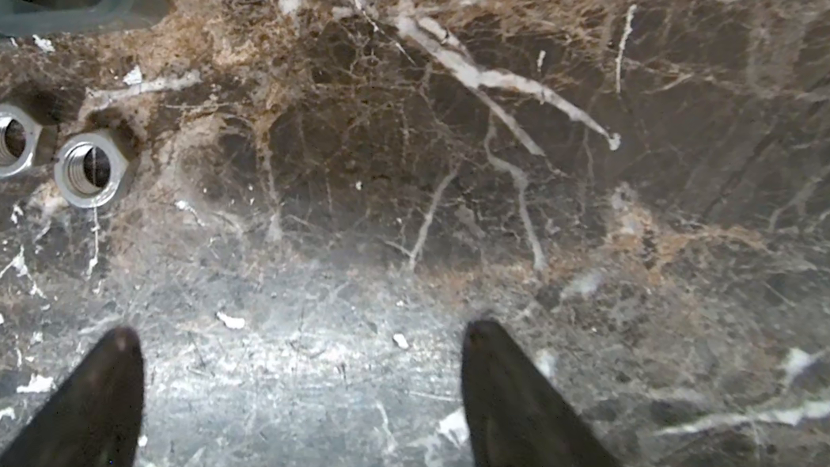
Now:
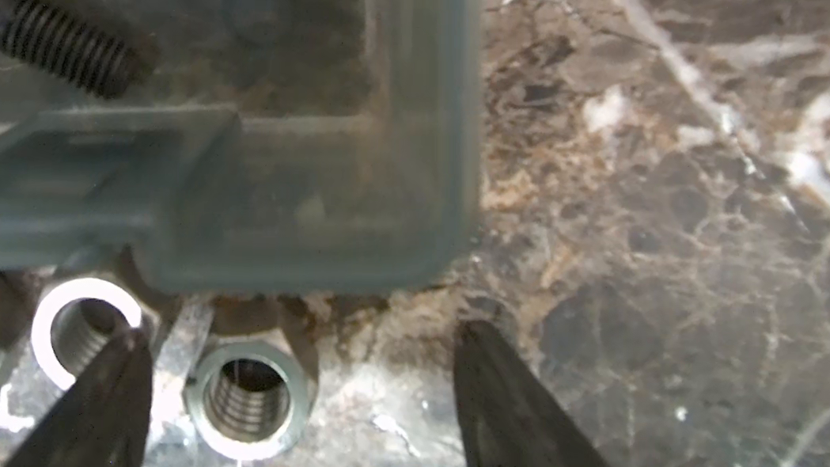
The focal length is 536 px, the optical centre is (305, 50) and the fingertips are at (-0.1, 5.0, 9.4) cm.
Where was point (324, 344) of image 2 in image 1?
[144, 155]
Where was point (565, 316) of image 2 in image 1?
[281, 126]
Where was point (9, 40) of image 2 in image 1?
out of view
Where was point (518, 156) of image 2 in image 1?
[245, 32]
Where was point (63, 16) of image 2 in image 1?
out of view
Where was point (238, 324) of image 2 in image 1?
[87, 134]
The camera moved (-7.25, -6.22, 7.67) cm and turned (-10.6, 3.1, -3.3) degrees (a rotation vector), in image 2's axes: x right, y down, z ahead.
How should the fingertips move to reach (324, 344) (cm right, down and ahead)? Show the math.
Same point in image 1: (144, 155)
Lens distortion: small
Corrected for the turn = (144, 155) rotated by (10.6, -3.1, 3.3) degrees = (112, 45)
Disparity in y = 45 - 344 = -299 px
Pixels from centre = 45 - 50 = -5 px
Depth = (focal length * move down - pixels from centre * move ahead) / disparity = (536 * (-6.22) - (-5) * 7.67) / (-299) = (-3333.92 - (-38.35)) / (-299) = -3295.57 / (-299) = 11.0 cm
Right of the camera: about 0.4 cm
Down from the camera: about 5.7 cm
From the fingertips = (right, down, depth) - fingertips = (0.4, 5.7, 11.0) - (-0.1, 5.0, 9.4) = (0.5, 0.7, 1.6) cm
Between the fingers? maybe
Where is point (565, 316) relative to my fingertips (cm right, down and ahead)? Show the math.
Same point in image 1: (281, 126)
Lens distortion: small
Corrected for the turn = (281, 126) rotated by (10.6, -3.1, 3.3) degrees = (251, 24)
Disparity in x = 251 - 565 = -314 px
Pixels from centre = 251 - 305 = -54 px
Depth = (focal length * move right - pixels from centre * move ahead) / disparity = (536 * (-7.25) - (-54) * 7.67) / (-314) = (-3886 - (-414.18)) / (-314) = -3471.82 / (-314) = 11.1 cm
Right of the camera: about 5.4 cm
Down from the camera: about 5.2 cm
From the fingertips = (right, down, depth) - fingertips = (5.4, 5.2, 11.1) - (-0.1, 5.0, 9.4) = (5.5, 0.2, 1.7) cm
Between the fingers? no
